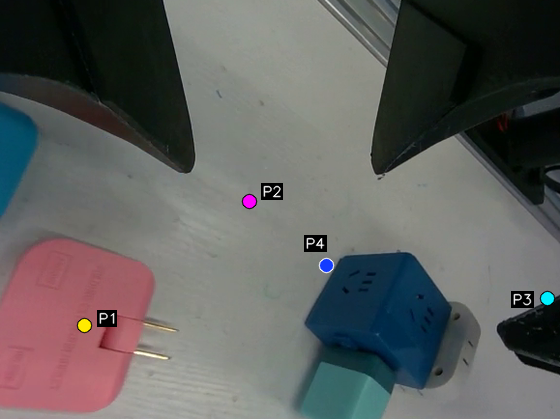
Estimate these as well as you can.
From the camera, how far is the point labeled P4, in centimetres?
26.6
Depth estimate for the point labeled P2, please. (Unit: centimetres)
23.3
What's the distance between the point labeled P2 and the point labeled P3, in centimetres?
48.6
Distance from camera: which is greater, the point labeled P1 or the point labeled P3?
point labeled P3
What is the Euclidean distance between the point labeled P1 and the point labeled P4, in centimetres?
15.8
